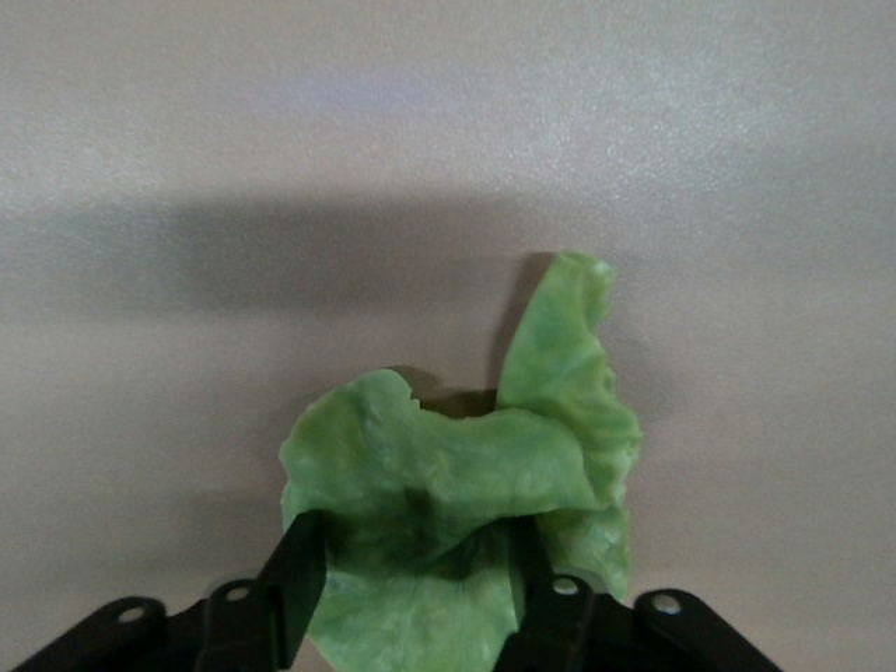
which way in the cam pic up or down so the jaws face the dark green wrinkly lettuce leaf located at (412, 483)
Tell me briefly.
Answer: Shift up.
